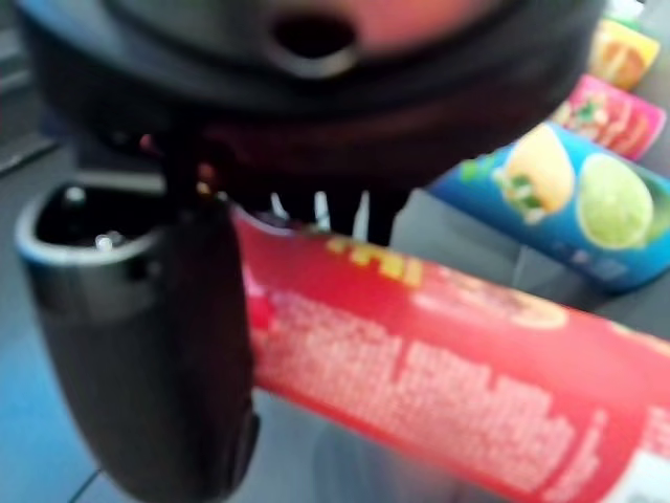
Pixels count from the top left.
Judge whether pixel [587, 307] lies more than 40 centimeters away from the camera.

no

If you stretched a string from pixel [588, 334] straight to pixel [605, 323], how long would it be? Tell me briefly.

Taking depth into account, pixel [588, 334] and pixel [605, 323] are 1.2 centimeters apart.

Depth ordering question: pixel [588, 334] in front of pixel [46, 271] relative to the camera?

no

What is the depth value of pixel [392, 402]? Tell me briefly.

Measured from the camera, pixel [392, 402] is 8.8 centimeters away.

